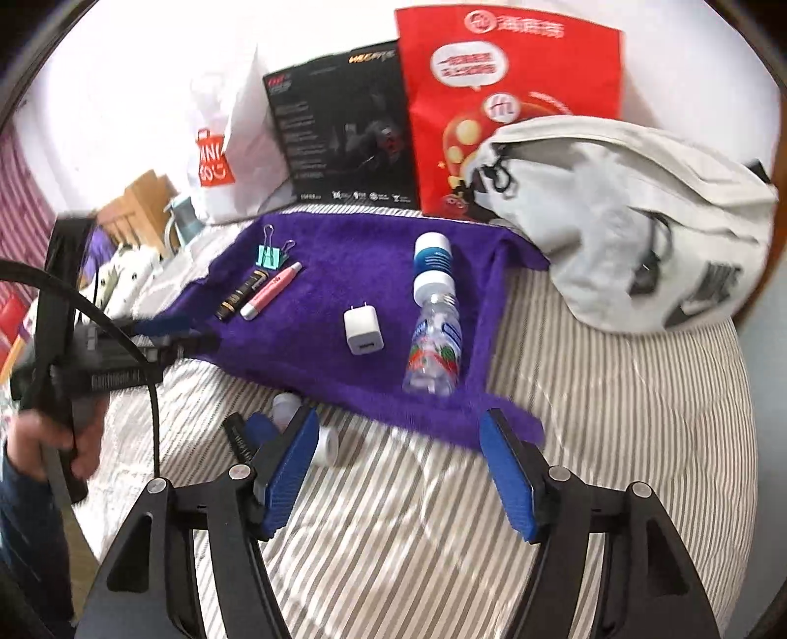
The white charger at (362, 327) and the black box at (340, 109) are 29 cm apart.
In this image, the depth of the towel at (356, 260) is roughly 33 cm.
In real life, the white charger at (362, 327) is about 4 cm long.
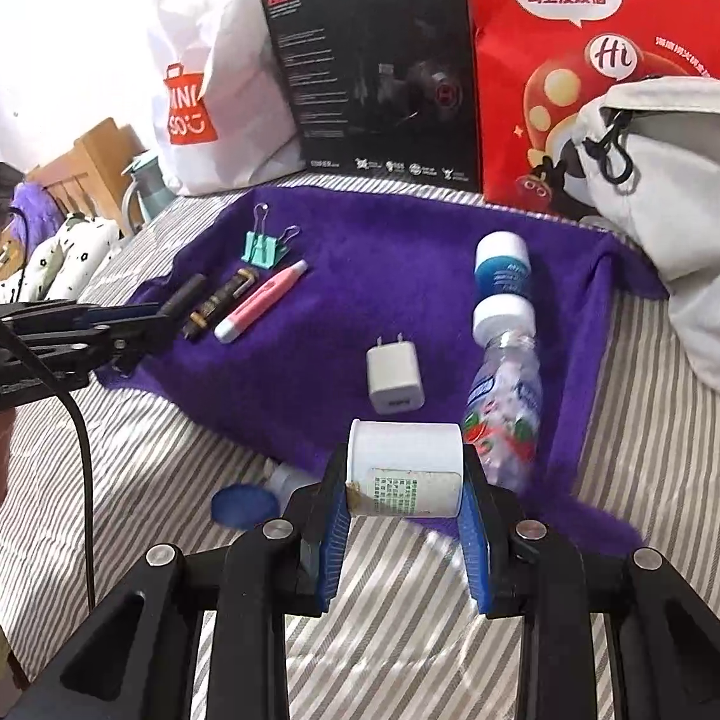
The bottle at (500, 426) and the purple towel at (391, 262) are 17 cm apart.
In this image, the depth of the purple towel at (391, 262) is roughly 29 cm.
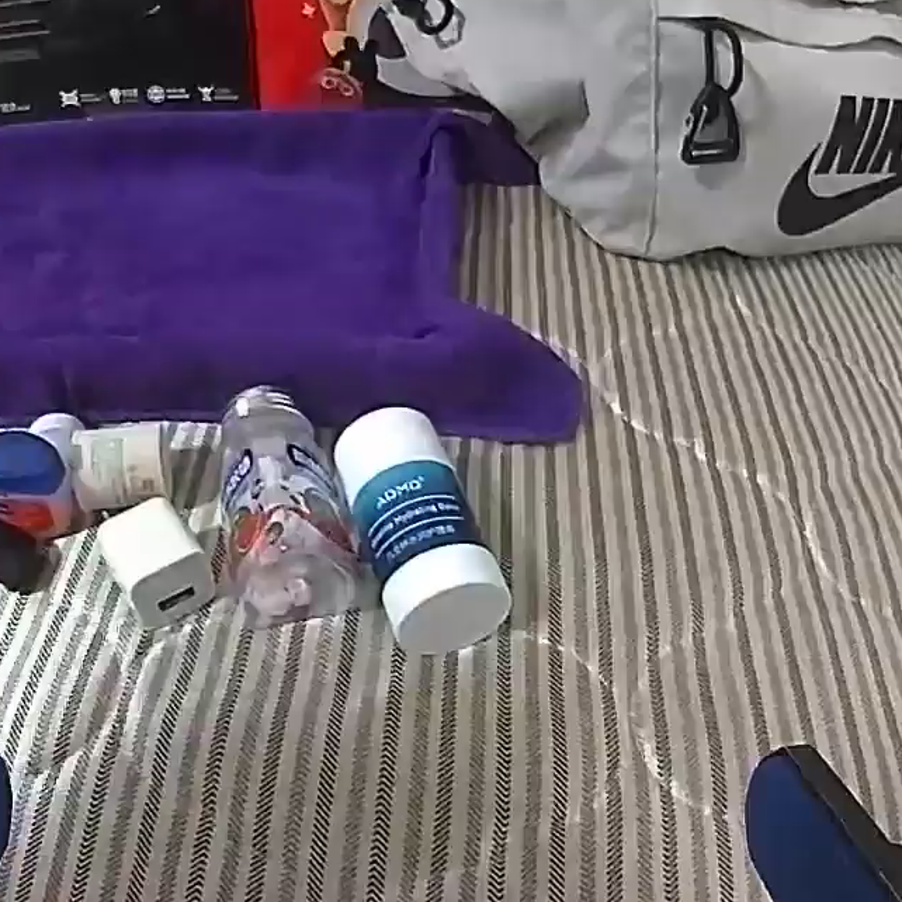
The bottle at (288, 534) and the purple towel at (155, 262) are 21 cm apart.
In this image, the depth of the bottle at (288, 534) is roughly 25 cm.
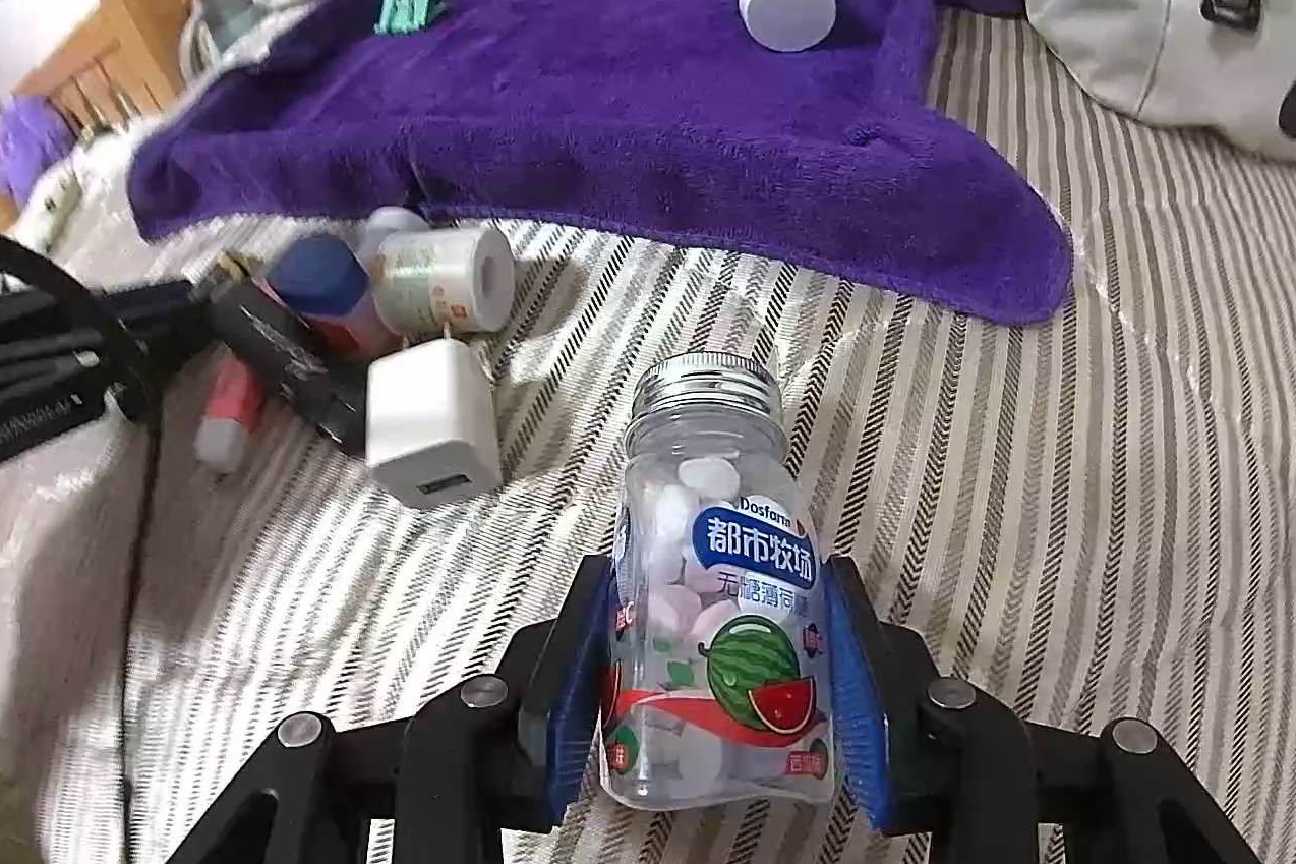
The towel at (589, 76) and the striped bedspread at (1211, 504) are 25 cm apart.
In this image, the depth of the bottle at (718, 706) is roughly 9 cm.
